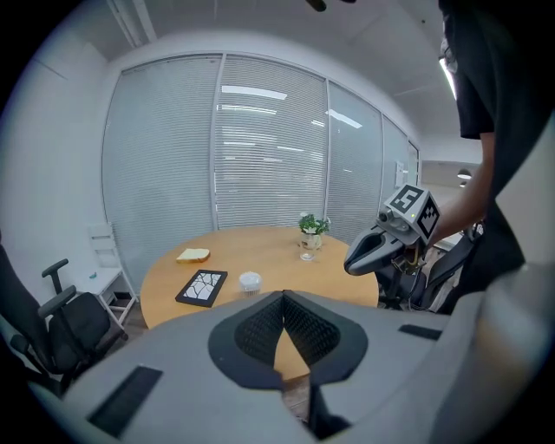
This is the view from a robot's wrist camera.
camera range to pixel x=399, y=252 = 17.4cm.
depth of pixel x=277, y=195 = 115.4cm.
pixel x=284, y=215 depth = 122.6cm.
